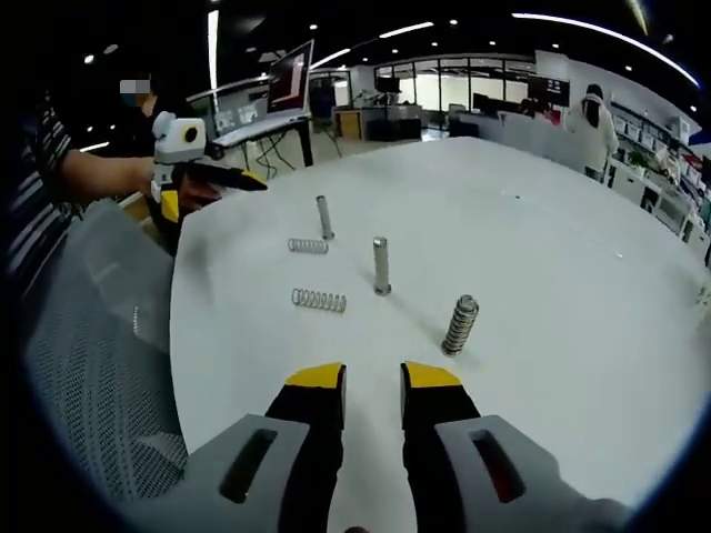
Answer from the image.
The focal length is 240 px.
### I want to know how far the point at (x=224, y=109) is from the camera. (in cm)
381.7 cm.

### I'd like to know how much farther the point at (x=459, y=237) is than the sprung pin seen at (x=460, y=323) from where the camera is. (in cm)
15.0 cm.

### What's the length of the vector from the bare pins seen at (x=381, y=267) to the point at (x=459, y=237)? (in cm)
14.8 cm.

